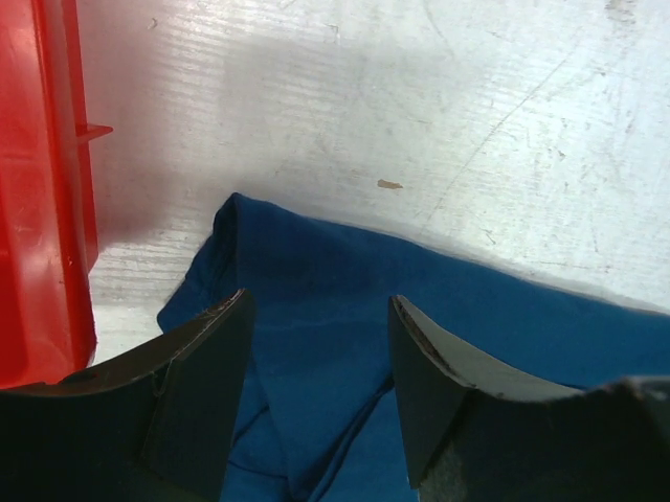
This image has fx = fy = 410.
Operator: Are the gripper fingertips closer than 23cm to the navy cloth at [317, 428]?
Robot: yes
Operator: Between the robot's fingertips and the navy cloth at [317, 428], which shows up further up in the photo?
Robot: the robot's fingertips
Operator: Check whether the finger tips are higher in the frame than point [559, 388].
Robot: yes
